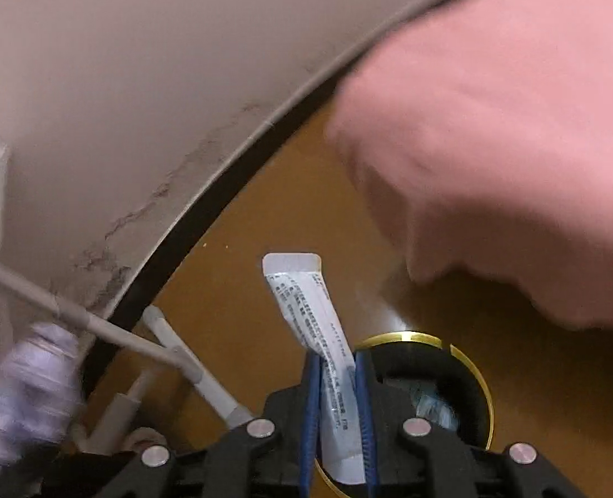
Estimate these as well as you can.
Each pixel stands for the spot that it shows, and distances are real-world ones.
Measured point to point, the spot at pixel (292, 11) and the spot at pixel (562, 389) are 122.5 centimeters apart.
When the spot at pixel (328, 254) and the spot at pixel (337, 396) are compared by distance to the camera, the closer is the spot at pixel (337, 396).
In the real scene, the spot at pixel (514, 331) and the spot at pixel (346, 282) are separated by 39.4 centimeters, point to point.
The Euclidean distance from the spot at pixel (328, 254) to the spot at pixel (573, 464) measures 74.2 centimeters.
The photo places the spot at pixel (292, 11) at a depth of 88.0 centimeters.
From the viewpoint of this photo, the spot at pixel (346, 282) is 78.2 centimeters away.
